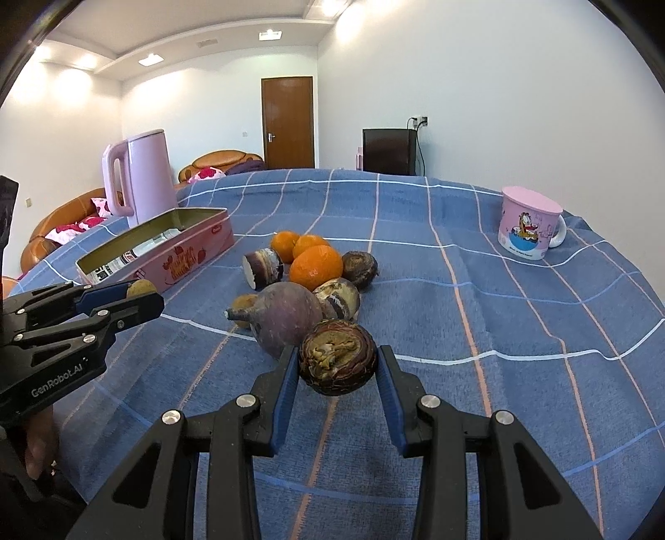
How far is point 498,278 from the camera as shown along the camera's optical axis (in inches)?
9.53

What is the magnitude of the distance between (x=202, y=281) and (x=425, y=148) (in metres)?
1.728

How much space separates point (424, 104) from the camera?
133.3 centimetres

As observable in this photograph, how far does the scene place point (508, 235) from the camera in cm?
30.3

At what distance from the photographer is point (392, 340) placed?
0.563ft

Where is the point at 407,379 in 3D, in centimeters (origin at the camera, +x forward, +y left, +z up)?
(8.6, -2.6, -3.4)

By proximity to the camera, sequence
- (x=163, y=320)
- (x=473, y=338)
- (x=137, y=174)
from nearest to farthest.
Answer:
(x=473, y=338) < (x=163, y=320) < (x=137, y=174)

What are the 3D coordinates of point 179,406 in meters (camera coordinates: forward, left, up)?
(0.123, 0.096, -0.074)

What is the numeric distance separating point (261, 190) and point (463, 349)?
45.1 centimetres

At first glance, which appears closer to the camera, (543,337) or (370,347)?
(370,347)

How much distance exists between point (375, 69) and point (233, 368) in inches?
103.54

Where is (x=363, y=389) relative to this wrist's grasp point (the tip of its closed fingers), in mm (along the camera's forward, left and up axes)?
(11, -15, -24)

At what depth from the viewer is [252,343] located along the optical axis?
0.571 ft

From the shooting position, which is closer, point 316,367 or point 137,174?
point 316,367

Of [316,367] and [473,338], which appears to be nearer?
[316,367]

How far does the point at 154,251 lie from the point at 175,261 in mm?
29

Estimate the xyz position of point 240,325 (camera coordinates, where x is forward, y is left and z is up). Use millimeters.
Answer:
(185, 72, -30)

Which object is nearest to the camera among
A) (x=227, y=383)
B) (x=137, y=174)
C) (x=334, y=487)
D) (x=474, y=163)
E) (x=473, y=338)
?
(x=334, y=487)

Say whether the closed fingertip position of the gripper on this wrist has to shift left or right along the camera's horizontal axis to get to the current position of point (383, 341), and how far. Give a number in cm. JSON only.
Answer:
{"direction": "right", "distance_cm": 3.2}

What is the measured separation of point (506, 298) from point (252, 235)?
12.83 inches

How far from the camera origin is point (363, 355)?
0.354 feet

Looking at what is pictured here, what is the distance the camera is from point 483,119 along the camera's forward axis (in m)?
0.936

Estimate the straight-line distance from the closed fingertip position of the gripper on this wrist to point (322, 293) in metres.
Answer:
0.056

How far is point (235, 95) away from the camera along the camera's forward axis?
122.69 inches

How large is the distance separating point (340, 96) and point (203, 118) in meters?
2.330

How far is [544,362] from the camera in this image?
13.7cm

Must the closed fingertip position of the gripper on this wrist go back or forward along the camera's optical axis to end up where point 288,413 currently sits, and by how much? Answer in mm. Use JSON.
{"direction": "back", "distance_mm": 47}
